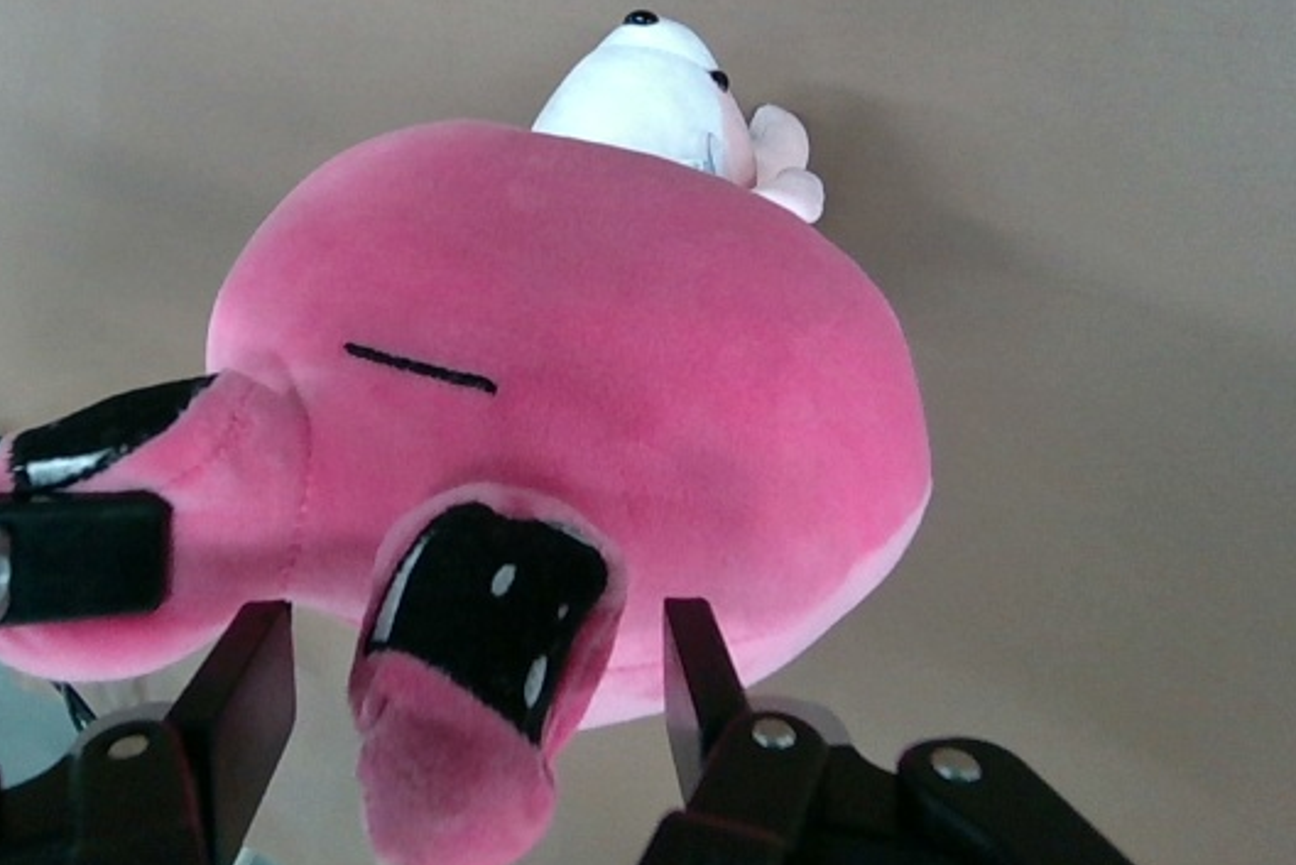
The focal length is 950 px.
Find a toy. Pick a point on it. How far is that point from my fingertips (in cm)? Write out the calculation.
Where the fingertips would meet: pixel (475, 638), depth ~ 16.4 cm
Toy: pixel (540, 385), depth ~ 19.7 cm
Forward = object depth - fingertip depth = 19.7 - 16.4 = 3.3 cm
Right of the fingertips ~ 1.1 cm
Down from the fingertips ~ -4.1 cm
Total distance = sqrt(forward**2 + right**2 + down**2) = sqrt(3.3**2 + 1.1**2 + (-4.1)**2) = 5.4 cm
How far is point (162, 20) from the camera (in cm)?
73.0
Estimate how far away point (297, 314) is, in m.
0.192
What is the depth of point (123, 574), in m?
0.164
